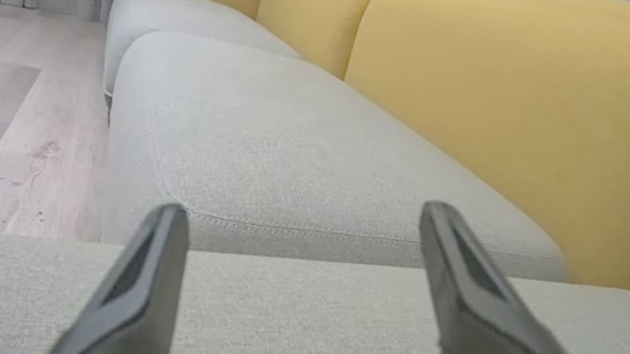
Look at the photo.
**Question:** How far into the scene is the yellow backrest at <590, 112>, counting from the camera?
**Answer:** 85.3 cm

**Question:** What's the depth of the point at <432, 128> in this frame?
**Answer:** 123.0 cm

**Question:** What is the distance between the camera and the point at <45, 327>?
**Answer:** 29.9 cm

**Question:** Tell me if the point at <403, 99> is farther away than the point at <195, 86>. Return a boolean.
**Answer:** true

**Question:** What's the depth of the point at <161, 124> in this frame?
**Answer:** 80.6 cm

**Question:** depth check: the point at <504, 138> vs the point at <428, 41>, which is farther
**Answer:** the point at <428, 41>

**Question:** What's the as-the-crow-flies distance from the point at <432, 128> to the point at <428, 41>?
**Answer:** 21.2 cm

**Question:** Please compute the straight-line distance between the point at <403, 99> and the yellow backrest at <590, 112>.
**Answer:** 55.2 cm

